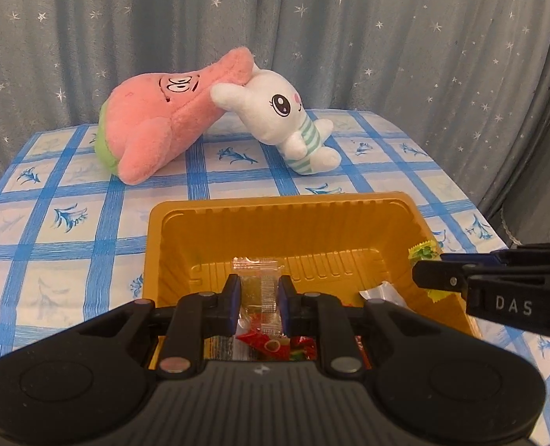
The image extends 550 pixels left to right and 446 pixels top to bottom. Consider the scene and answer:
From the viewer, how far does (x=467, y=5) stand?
0.475 meters

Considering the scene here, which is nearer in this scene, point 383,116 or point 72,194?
point 72,194

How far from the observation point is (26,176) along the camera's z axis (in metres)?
0.344

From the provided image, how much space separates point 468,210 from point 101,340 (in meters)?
0.513

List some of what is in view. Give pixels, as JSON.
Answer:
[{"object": "clear sachet", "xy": [259, 295]}]

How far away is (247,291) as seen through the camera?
141mm

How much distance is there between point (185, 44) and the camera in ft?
1.629

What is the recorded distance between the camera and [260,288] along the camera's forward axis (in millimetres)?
143

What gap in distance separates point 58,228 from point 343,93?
660 mm

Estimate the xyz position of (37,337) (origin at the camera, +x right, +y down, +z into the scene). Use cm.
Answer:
(-22.8, 11.6, 19.8)

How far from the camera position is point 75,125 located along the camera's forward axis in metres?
0.491

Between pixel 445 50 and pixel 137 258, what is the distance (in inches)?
31.94

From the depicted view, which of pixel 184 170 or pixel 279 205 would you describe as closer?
pixel 279 205

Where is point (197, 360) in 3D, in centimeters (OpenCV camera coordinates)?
(-1.8, 3.3, 6.2)

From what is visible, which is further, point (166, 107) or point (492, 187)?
point (492, 187)

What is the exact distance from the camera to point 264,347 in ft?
0.689

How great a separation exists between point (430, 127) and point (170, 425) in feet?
3.124

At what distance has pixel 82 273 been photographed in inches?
10.20
